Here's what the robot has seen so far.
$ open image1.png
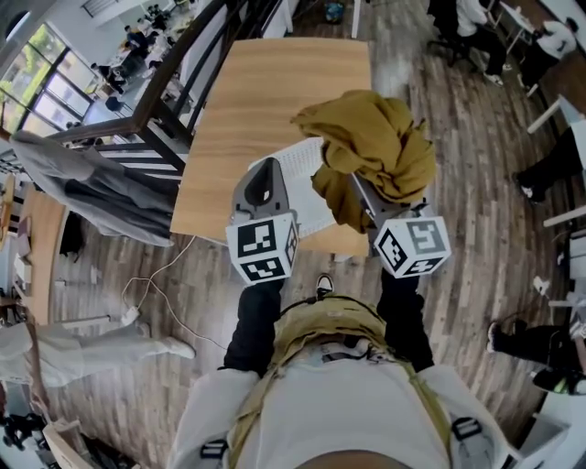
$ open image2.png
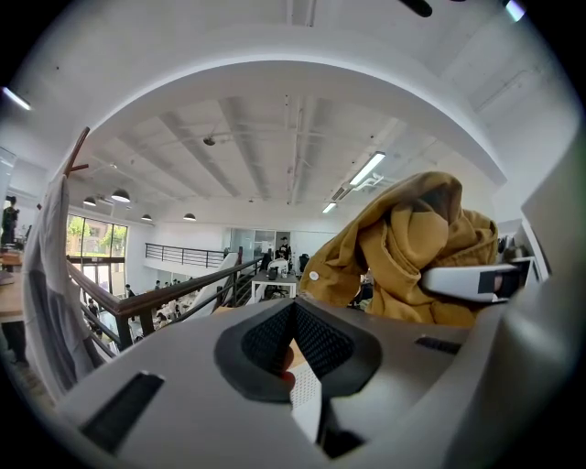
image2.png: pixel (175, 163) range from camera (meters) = 3.11
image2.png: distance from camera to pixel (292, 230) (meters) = 6.07
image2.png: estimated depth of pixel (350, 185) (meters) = 3.09
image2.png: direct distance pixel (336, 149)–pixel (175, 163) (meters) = 4.49
